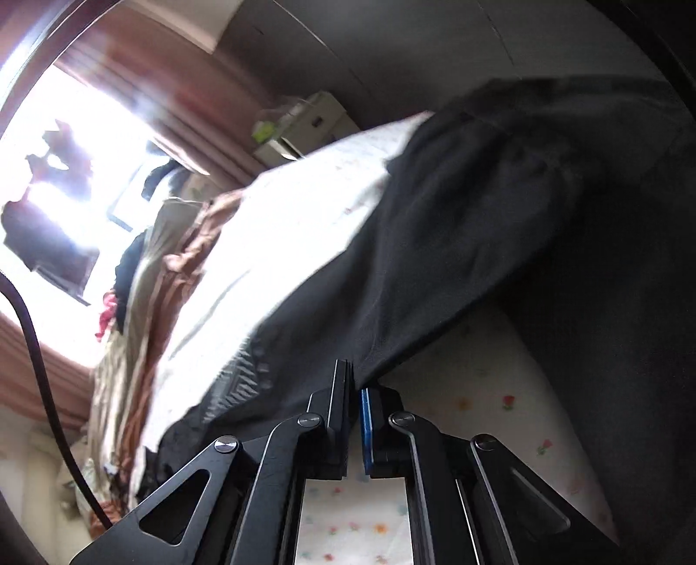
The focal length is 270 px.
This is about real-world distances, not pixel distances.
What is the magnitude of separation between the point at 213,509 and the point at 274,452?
0.025 meters

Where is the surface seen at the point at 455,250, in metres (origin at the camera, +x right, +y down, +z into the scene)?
(0.049, -0.023, 0.121)

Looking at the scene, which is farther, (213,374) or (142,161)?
(142,161)

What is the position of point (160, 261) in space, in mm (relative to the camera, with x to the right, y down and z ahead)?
(-653, -129, 741)

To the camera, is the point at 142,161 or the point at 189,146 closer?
the point at 189,146

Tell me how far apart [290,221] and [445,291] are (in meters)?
0.307

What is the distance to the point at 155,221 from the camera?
0.838 m

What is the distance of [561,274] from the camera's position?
0.103 metres

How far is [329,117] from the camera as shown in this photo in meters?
1.099

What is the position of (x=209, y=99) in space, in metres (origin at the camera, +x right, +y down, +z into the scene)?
(-0.743, -1.043, 0.962)

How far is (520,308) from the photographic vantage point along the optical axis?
0.392 feet

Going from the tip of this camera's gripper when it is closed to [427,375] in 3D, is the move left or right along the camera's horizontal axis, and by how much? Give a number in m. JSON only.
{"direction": "right", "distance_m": 0.041}

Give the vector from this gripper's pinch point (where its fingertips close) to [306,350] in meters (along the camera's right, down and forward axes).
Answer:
(-0.036, 0.002, 0.070)

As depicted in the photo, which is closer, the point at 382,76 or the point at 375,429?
the point at 375,429

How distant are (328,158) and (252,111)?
3.921ft

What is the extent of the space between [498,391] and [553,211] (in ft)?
0.303

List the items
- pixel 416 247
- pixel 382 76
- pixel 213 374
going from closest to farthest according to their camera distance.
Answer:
pixel 416 247, pixel 213 374, pixel 382 76

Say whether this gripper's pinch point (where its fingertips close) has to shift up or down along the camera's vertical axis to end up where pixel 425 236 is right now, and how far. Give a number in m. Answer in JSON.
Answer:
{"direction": "up", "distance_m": 0.069}

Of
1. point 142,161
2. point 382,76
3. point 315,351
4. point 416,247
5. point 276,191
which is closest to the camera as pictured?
point 416,247

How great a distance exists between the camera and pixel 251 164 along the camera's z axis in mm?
1189

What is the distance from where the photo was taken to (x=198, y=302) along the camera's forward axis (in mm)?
505

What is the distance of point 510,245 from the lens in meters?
0.106

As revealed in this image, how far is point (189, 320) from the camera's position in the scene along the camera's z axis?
1.624ft

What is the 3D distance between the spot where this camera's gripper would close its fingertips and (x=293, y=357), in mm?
88

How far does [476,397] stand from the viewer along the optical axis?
0.120m

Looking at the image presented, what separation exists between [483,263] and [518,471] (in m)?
0.088

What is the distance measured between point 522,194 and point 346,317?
0.462ft
